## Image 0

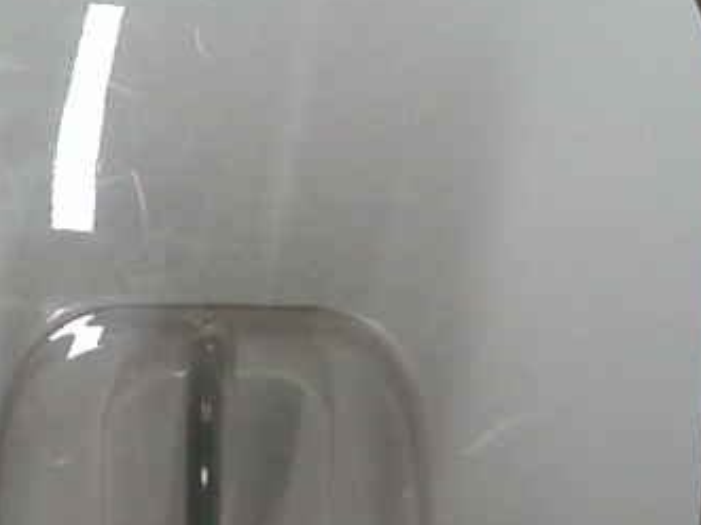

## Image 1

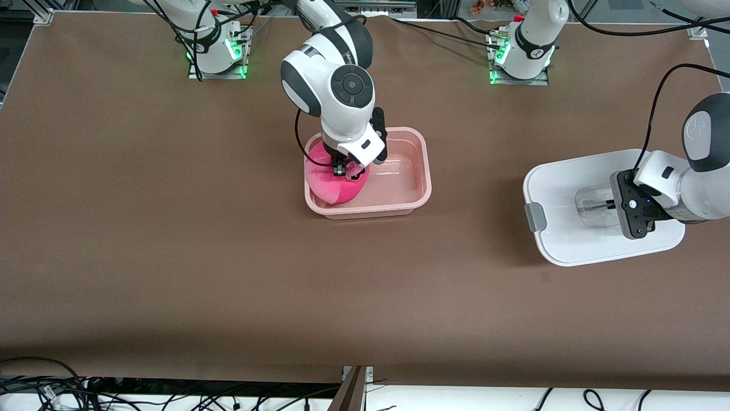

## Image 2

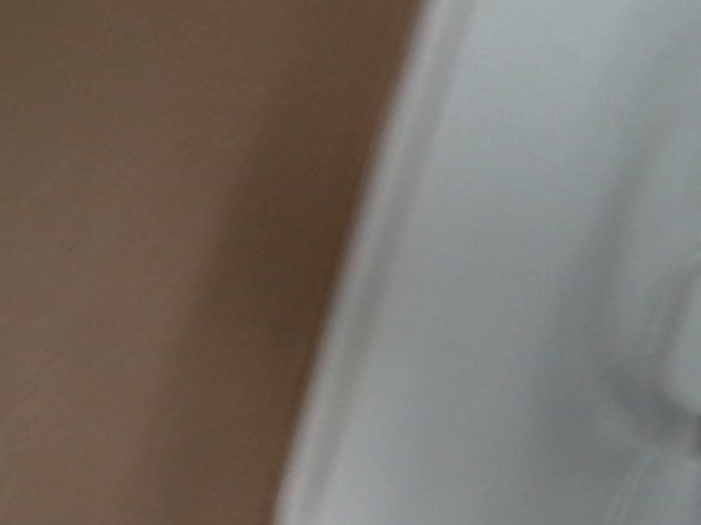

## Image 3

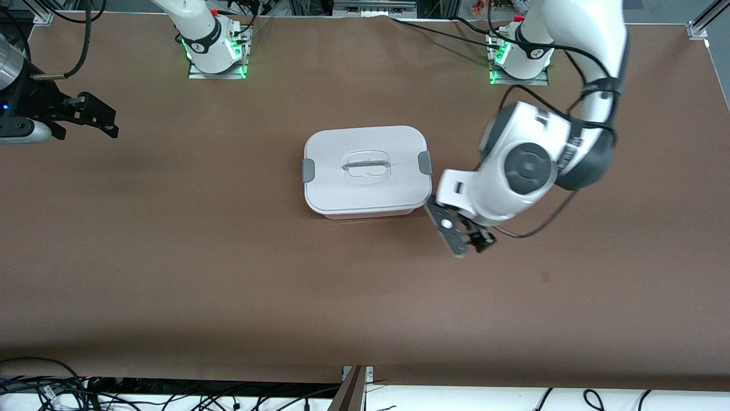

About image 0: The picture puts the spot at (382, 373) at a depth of twenty centimetres.
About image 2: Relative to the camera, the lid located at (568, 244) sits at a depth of twenty-six centimetres.
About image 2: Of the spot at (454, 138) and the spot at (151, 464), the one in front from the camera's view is the spot at (454, 138).
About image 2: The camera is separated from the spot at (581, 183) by twenty-five centimetres.
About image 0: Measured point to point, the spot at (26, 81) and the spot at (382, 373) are eleven centimetres apart.
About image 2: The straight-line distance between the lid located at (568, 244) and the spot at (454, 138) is five centimetres.
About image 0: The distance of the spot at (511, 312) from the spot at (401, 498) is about five centimetres.
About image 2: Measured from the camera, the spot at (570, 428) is twenty-six centimetres away.
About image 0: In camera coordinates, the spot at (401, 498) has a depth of twenty centimetres.
